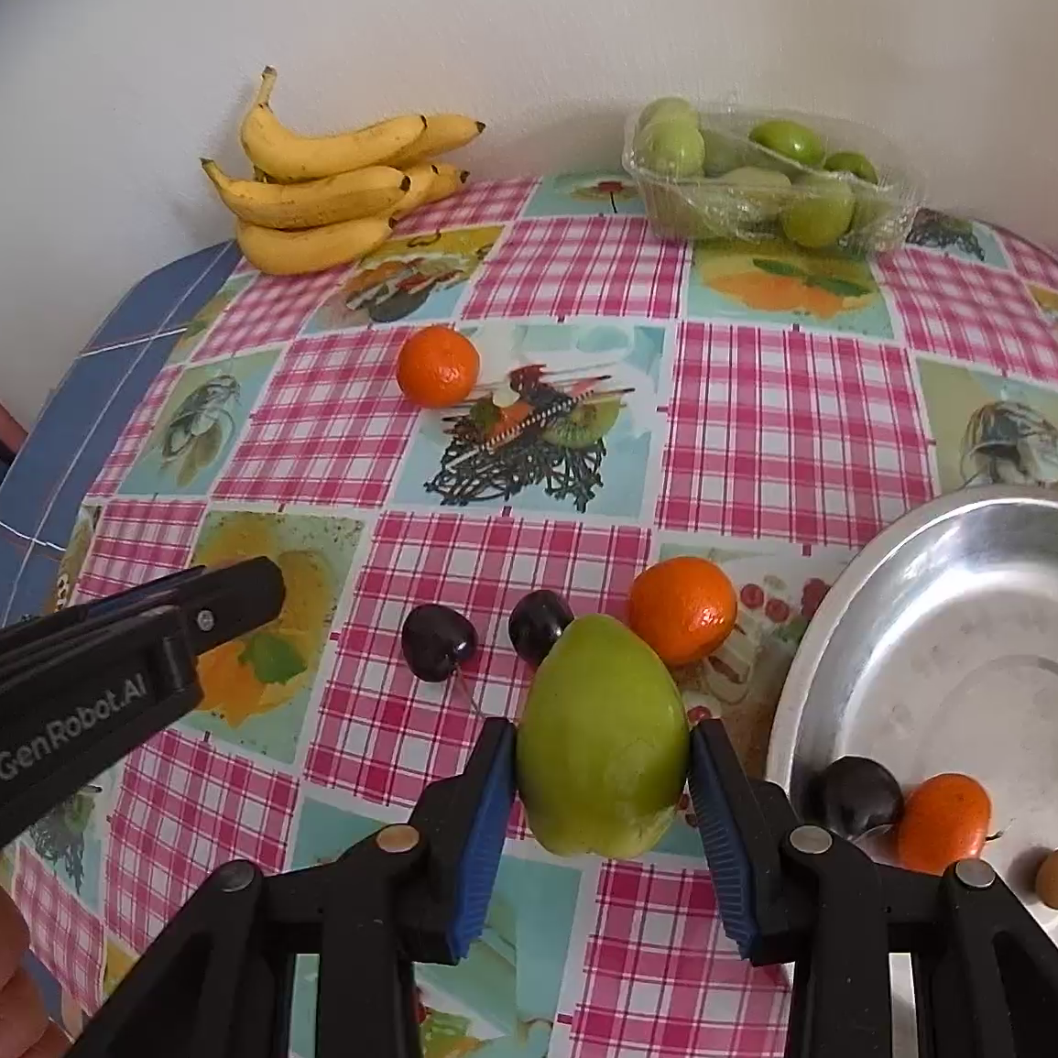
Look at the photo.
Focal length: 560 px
Operator: Can you tell me which is farther away, the metal plate or the green fruit? Tell me briefly.
Robot: My answer is the metal plate.
Operator: Quick check: width of the green fruit? Tell me briefly.
Robot: It measures about 3.4cm.
Operator: How far does the metal plate @ (999,581) sit from the green fruit @ (603,738)? Tell me briefly.
Robot: It comes to 18.6cm.
